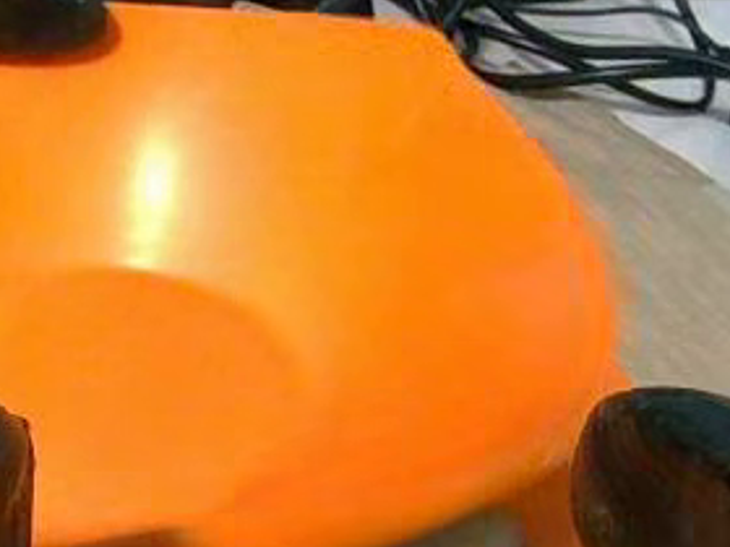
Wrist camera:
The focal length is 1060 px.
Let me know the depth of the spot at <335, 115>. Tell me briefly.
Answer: 28.0 centimetres from the camera.
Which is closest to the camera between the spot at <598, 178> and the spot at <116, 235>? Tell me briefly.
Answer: That would be the spot at <116, 235>.
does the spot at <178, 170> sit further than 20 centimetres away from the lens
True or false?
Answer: true
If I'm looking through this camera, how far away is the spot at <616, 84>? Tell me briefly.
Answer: 50.7 centimetres.
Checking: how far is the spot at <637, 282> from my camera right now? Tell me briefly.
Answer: It's roughly 38.0 centimetres from the lens.
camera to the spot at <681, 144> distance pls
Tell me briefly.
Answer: About 48.9 centimetres.
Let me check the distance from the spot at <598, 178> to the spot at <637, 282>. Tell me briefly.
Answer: It's about 7.4 centimetres.
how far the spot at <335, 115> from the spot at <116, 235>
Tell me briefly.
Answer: ~6.7 centimetres
